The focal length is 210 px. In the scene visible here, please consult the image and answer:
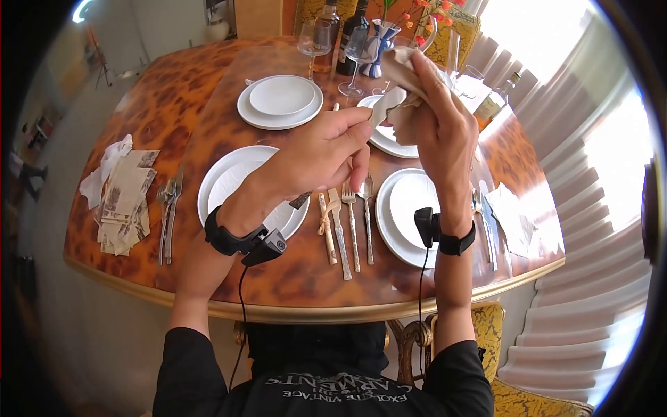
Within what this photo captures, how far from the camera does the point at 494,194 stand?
510 millimetres

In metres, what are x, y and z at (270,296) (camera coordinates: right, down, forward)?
(-0.112, 0.154, 0.354)

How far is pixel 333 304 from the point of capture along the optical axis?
0.37m

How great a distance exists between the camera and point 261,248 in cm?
24.0

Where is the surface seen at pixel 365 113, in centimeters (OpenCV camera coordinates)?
(3.3, -9.8, 19.9)

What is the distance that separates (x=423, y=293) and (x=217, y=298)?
1.336 ft

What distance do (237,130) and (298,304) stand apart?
0.42 metres

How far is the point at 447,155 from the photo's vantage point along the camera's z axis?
0.20 metres

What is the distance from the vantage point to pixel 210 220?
21.5 cm

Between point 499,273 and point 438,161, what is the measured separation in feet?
1.49

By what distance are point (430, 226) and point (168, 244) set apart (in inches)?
19.24

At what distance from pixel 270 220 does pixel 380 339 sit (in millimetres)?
486

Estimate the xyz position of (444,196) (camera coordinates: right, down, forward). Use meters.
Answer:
(0.134, -0.018, 0.234)

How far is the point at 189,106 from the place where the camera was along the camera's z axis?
47.9cm

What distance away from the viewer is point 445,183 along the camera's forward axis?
0.22 m

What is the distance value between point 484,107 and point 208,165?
2.858ft

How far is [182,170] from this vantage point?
0.41m

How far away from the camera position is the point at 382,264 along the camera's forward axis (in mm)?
405
